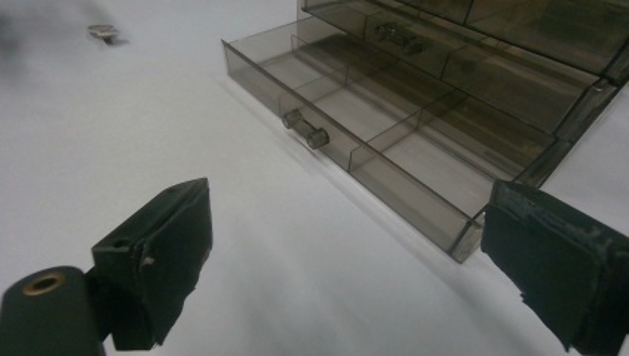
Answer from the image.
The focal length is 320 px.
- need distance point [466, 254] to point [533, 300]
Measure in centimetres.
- Roughly 8.5 centimetres.
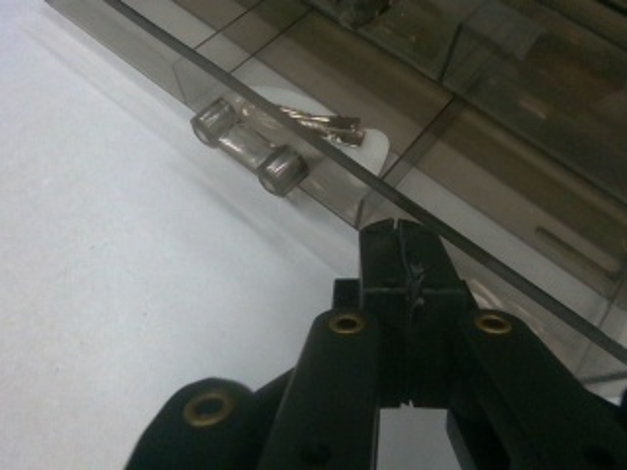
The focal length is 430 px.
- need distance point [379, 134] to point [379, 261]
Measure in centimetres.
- Roughly 7.1 centimetres.
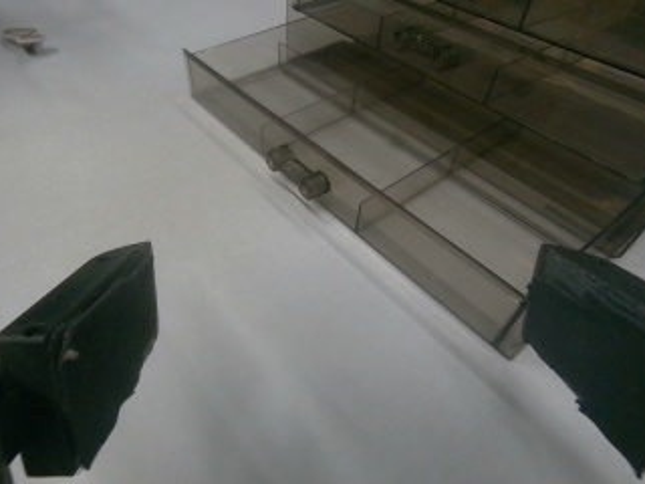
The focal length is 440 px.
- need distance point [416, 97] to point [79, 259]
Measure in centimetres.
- Roughly 21.3 centimetres.
